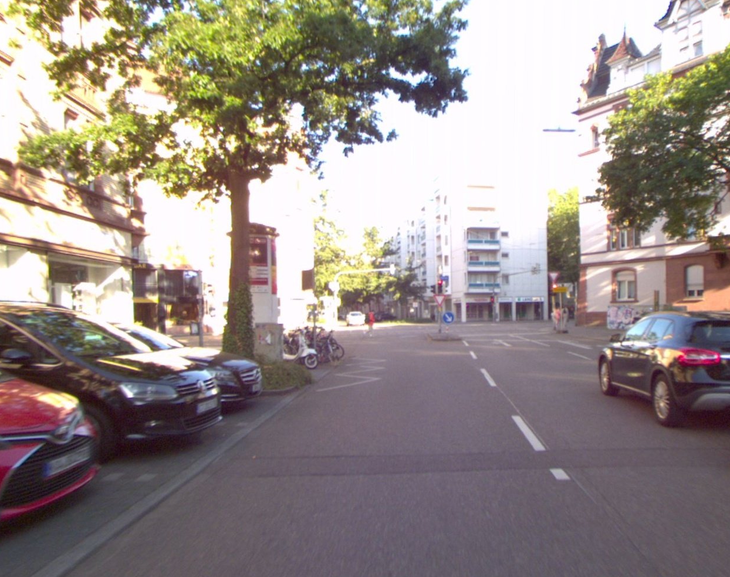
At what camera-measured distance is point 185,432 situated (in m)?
6.01

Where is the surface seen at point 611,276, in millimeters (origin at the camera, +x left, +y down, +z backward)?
(-18809, -892, -38509)

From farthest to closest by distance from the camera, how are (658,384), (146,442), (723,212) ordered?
1. (723,212)
2. (658,384)
3. (146,442)

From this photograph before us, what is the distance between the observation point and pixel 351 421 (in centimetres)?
830

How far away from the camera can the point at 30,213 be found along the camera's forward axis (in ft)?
52.4

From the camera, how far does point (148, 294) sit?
41.6 m

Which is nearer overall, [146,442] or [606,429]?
[146,442]

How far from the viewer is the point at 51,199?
16.8 m

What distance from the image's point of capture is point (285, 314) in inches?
1856

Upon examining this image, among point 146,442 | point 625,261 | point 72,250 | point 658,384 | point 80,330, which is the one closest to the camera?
point 146,442

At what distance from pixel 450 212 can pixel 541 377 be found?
203 feet

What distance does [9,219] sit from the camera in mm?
15161

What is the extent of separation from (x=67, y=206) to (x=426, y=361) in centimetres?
1200

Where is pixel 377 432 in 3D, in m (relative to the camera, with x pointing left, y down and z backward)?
(-0.25, 2.04, -7.45)

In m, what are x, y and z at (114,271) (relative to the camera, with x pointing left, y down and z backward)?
(8.83, -0.55, -20.52)

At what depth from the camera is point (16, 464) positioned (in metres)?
3.92

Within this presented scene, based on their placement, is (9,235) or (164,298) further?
(164,298)

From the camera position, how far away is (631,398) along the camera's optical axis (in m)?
7.77

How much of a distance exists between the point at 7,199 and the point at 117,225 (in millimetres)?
5052

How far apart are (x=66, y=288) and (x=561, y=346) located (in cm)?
1906

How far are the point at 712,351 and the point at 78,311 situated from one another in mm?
19186

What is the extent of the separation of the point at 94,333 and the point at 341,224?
7370 centimetres

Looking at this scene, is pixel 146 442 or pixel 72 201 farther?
pixel 72 201
